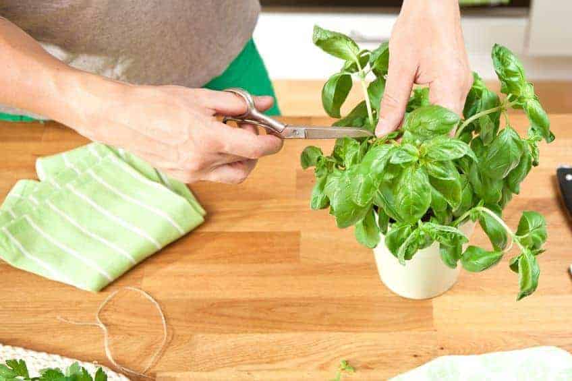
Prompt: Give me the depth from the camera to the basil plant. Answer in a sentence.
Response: I'd say 94 cm.

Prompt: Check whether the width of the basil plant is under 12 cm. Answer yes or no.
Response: No

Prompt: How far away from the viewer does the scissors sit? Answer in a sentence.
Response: It's 107 cm away.

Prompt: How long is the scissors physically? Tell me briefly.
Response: Looks like 16 cm.

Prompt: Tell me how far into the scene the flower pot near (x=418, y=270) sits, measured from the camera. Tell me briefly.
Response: Somewhere near 111 cm.

